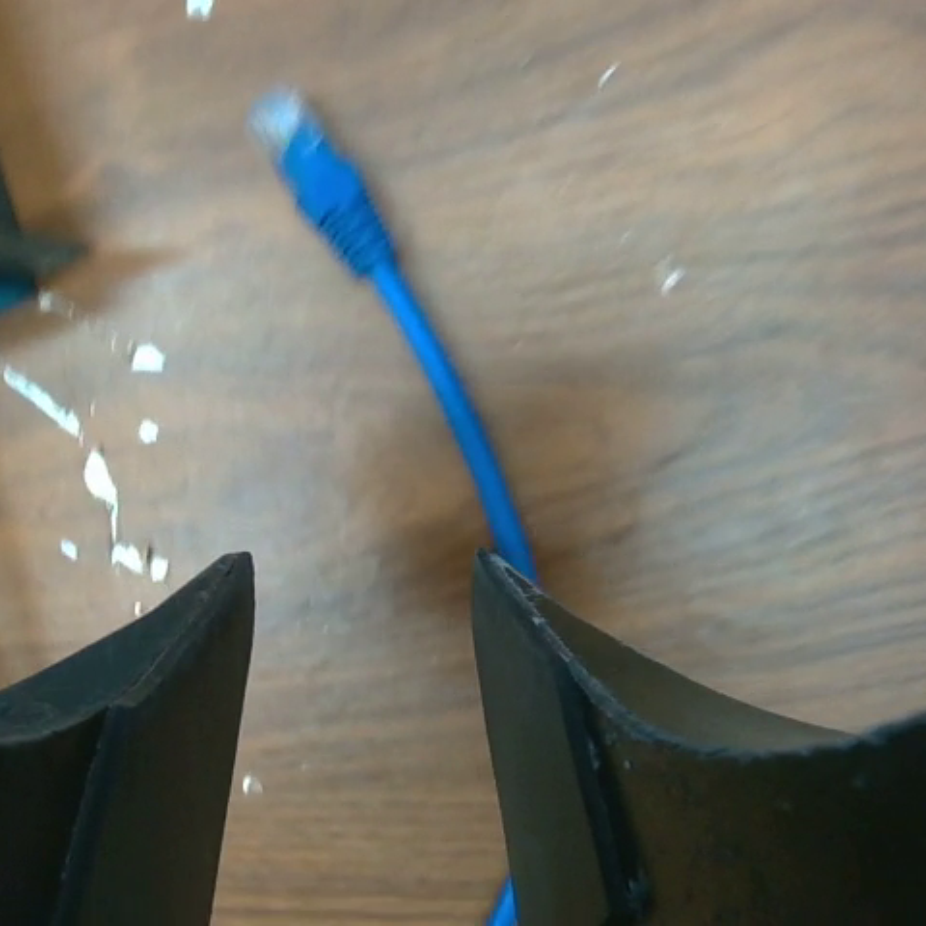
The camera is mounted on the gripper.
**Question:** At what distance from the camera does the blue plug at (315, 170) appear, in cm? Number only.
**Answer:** 15.7

